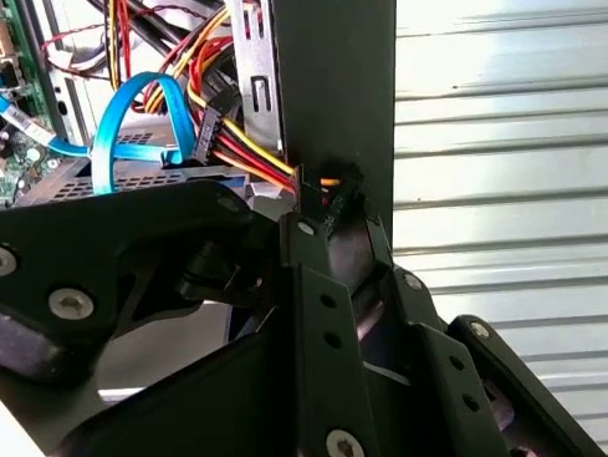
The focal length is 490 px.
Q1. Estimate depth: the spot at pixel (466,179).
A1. 35.8 cm

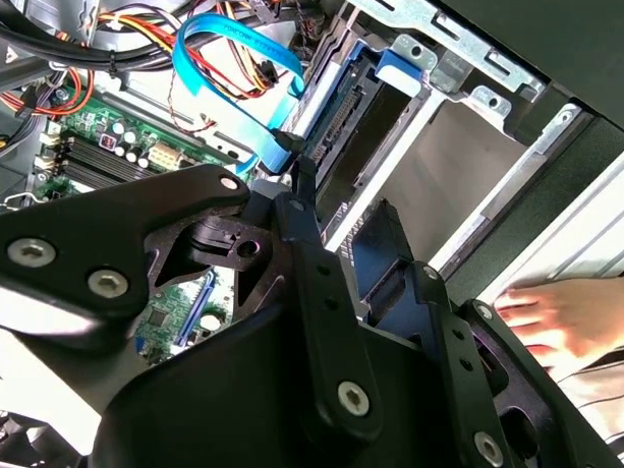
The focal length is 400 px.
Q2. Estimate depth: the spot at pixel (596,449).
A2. 8.6 cm

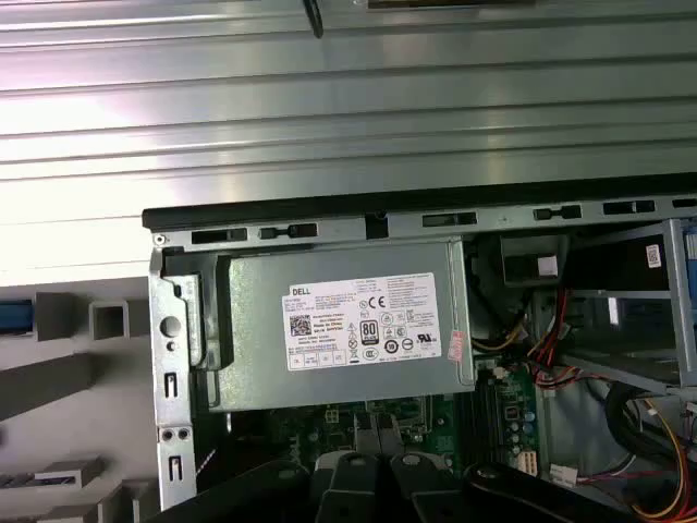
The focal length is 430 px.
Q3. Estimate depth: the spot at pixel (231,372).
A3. 21.3 cm

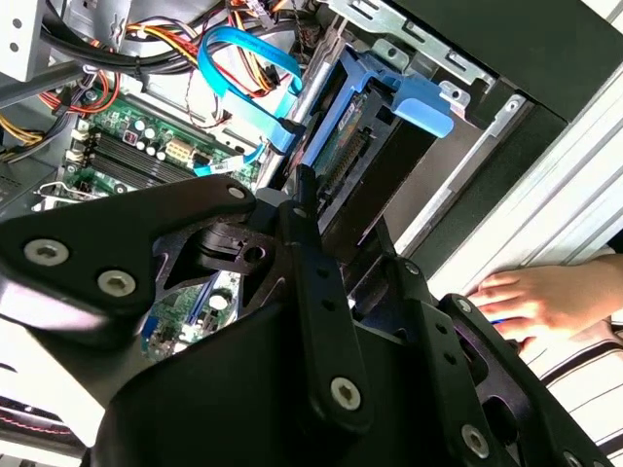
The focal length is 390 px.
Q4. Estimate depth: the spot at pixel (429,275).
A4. 21.1 cm

